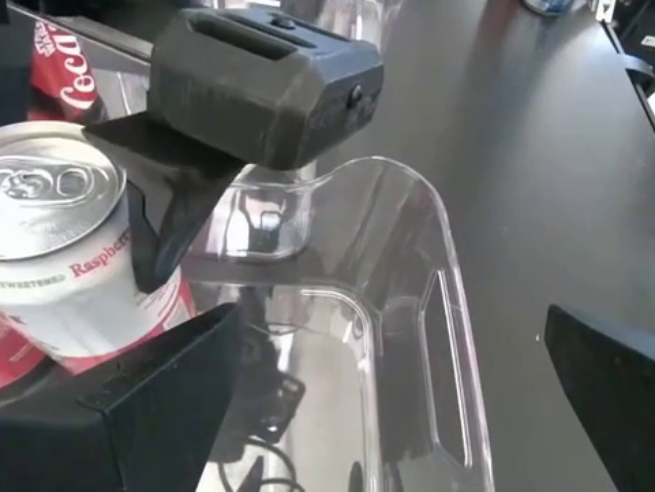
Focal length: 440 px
**Does the hand have to go higher or lower in its camera image to point at the silver-bodied can at 23,200? Use a full sentence.**
From the wrist cam's viewpoint, getting the tool on the silver-bodied can at 23,200 means going up.

**The silver-bodied can at 23,200, left of the hand or right of it? Use a full sentence.**
Relative to my fingers, the silver-bodied can at 23,200 is on my left.

**How far is the red can at 66,100 laterally from where the fingertips are? Measure in cm. A rough figure will do. Use a full sentence.**
The lateral shift required before the jaws line up with the red can at 66,100 is 20 cm to the left.

**Need the vertical delta between the gripper's pointing axis and the red can at 66,100 in tool coordinates. Measure in cm. A rough figure will do. Use a full sentence.**
Aligning the fingers with the red can at 66,100, as seen in the wrist camera, takes a vertical move of 5 cm up.

